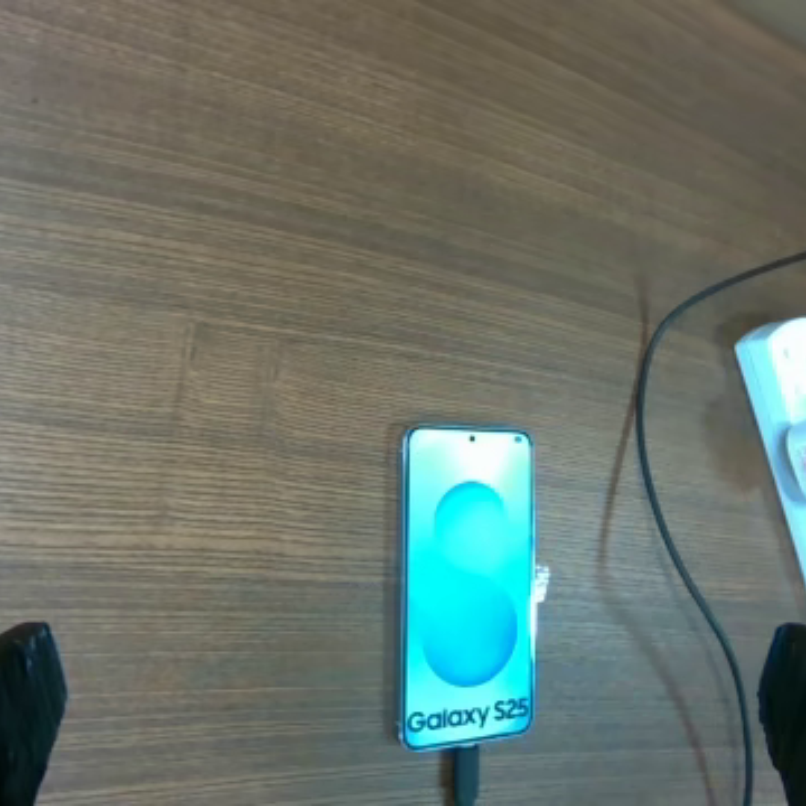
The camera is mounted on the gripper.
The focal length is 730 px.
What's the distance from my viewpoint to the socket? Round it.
About 0.44 metres

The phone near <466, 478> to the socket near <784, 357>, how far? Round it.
About 0.23 metres

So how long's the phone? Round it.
About 0.15 metres

